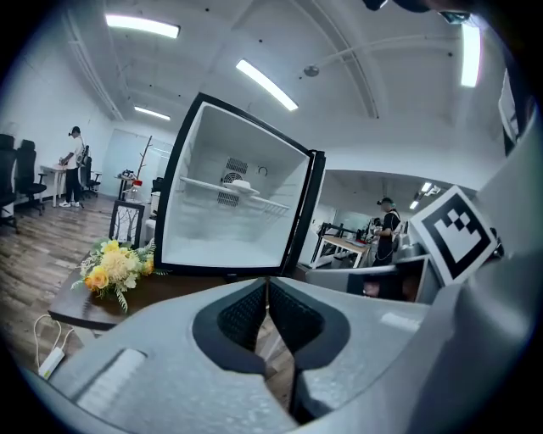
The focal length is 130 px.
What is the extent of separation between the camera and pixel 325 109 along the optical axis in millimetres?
1962

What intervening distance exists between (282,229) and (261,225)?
142 mm

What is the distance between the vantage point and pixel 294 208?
435 millimetres

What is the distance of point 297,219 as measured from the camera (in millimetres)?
436

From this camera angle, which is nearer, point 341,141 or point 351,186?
point 341,141

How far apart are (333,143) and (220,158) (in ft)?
10.218

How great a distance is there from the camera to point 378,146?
80.53 inches

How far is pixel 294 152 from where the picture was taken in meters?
0.399

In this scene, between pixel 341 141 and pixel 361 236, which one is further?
pixel 361 236

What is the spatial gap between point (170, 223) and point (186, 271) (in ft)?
0.440

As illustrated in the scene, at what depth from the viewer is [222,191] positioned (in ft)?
1.621

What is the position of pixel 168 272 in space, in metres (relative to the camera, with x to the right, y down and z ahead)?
(-0.275, 0.154, 0.278)

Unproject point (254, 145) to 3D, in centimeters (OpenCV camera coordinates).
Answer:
(-5.5, -24.6, 41.1)

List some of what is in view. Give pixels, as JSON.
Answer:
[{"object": "plate", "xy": [252, 191]}]

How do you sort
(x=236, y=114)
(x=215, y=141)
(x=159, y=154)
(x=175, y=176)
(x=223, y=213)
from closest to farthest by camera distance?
(x=175, y=176) < (x=236, y=114) < (x=215, y=141) < (x=223, y=213) < (x=159, y=154)

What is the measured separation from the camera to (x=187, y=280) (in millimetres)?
285

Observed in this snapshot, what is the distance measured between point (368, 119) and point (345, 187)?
228.5 centimetres

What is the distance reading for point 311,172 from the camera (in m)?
0.419
